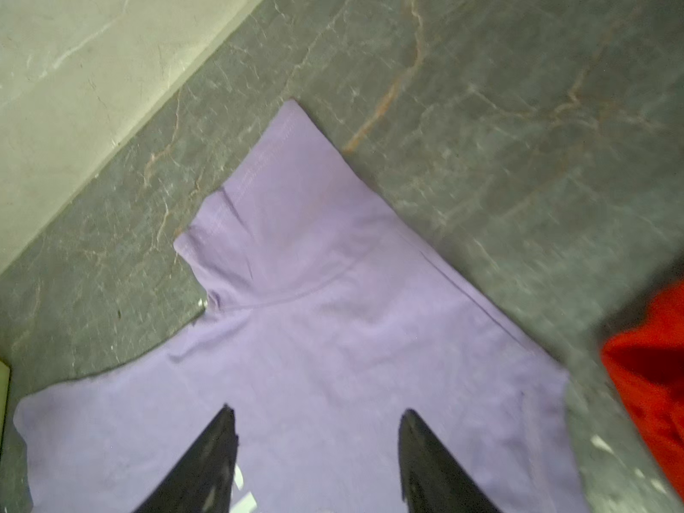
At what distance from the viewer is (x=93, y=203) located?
1.109ft

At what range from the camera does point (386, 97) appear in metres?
0.210

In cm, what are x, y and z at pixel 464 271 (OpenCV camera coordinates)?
(7.5, 0.9, 18.6)

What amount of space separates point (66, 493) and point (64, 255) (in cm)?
28.3

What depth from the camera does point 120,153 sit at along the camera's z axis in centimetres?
32.3

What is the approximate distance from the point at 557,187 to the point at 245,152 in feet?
0.754

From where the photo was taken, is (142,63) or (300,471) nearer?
(300,471)

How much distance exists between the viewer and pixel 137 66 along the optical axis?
288 mm

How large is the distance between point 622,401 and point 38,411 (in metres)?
0.610

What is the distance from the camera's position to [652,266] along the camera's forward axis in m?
0.157

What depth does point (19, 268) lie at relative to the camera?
404mm

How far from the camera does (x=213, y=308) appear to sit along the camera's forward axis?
10.11 inches

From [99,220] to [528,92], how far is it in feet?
1.441

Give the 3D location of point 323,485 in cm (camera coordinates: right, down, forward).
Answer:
(-1.4, 15.7, 20.9)

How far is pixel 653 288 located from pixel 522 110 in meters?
0.109

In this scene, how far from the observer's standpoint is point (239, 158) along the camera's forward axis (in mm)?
256

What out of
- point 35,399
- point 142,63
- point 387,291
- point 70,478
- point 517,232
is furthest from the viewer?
point 35,399

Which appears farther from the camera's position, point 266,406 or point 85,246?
point 85,246

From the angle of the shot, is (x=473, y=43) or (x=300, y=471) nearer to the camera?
(x=473, y=43)

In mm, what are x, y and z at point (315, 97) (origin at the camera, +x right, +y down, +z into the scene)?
(-23, -120, 231)

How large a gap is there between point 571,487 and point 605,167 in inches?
6.27

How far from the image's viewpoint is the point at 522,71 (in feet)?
0.596

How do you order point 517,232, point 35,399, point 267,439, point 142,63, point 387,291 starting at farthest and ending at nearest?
point 35,399 → point 142,63 → point 267,439 → point 387,291 → point 517,232
